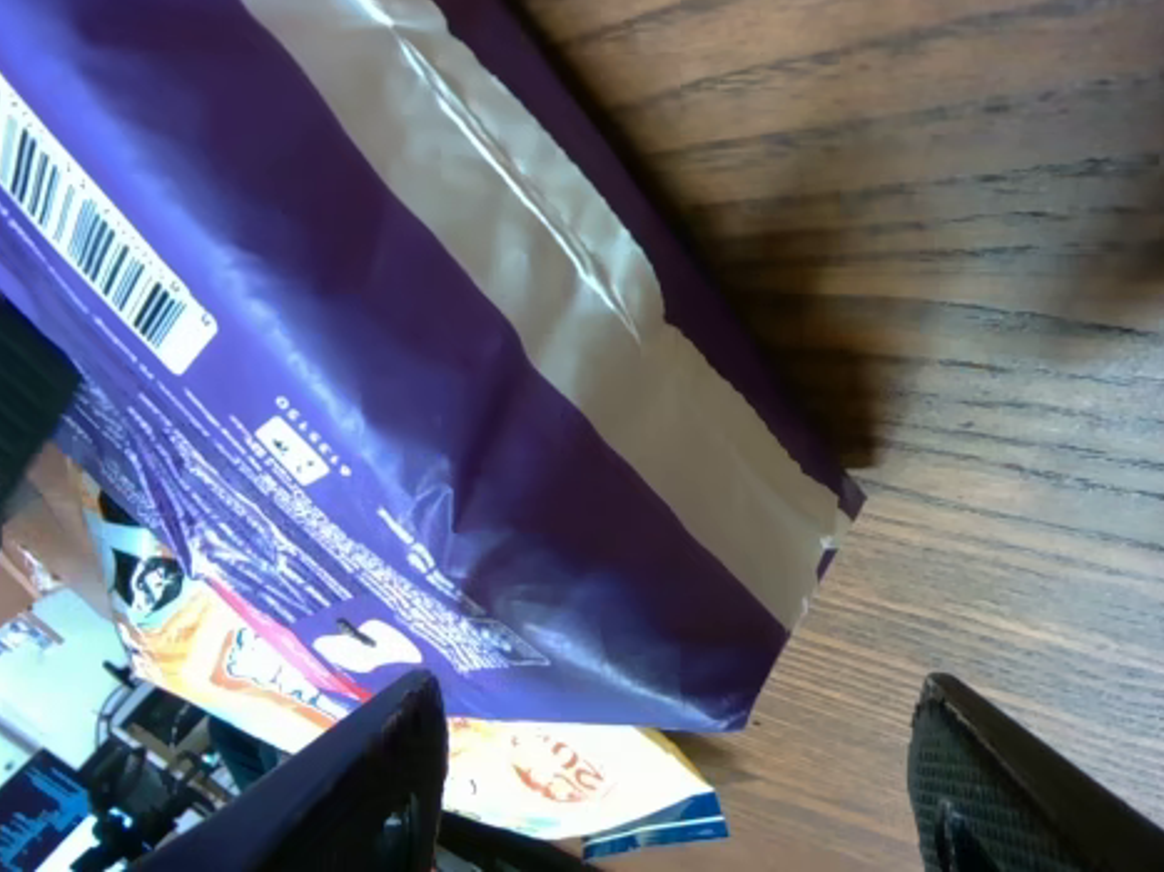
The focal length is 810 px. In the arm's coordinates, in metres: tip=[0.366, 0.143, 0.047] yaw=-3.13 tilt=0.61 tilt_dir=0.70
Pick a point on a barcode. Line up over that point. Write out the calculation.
Barcode: pixel (13, 145)
Going straight down, the gripper lands at: (727, 617)
Offset right in the picture ≈ -0.086 m
Offset up in the picture ≈ 0.048 m
Picture right, in the arm's axes = (cos(yaw), sin(yaw)) = (cos(-3.13), sin(-3.13)) = (-1.000, -0.012)
Picture up, in the arm's axes = (-sin(yaw), cos(yaw)) = (0.012, -1.000)
Move = offset right × picture right + offset up × picture up = -0.086 × (-1.000, -0.012) + 0.048 × (0.012, -1.000) = (0.087, -0.047) m
New position = tip + move = (0.366, 0.143) + (0.087, -0.047) = (0.453, 0.096) m
Length of the move = √(0.087² + (-0.047)²) = 0.099 m
Lined up before the move (within 0.02 m)? 0.099 ≥ 0.02, so no
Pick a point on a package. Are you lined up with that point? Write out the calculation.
Package: pixel (272, 175)
Going straight down, the gripper lands at: (727, 617)
Offset right in the picture ≈ -0.055 m
Offset up in the picture ≈ 0.049 m
Picture right, in the arm's axes = (cos(yaw), sin(yaw)) = (cos(-3.13), sin(-3.13)) = (-1.000, -0.012)
Picture up, in the arm's axes = (-sin(yaw), cos(yaw)) = (0.012, -1.000)
Move = offset right × picture right + offset up × picture up = -0.055 × (-1.000, -0.012) + 0.049 × (0.012, -1.000) = (0.056, -0.048) m
New position = tip + move = (0.366, 0.143) + (0.056, -0.048) = (0.422, 0.095) m
Length of the move = √(0.056² + (-0.048)²) = 0.074 m
Lined up (within 0.02 m)? 0.074 ≥ 0.02, so no
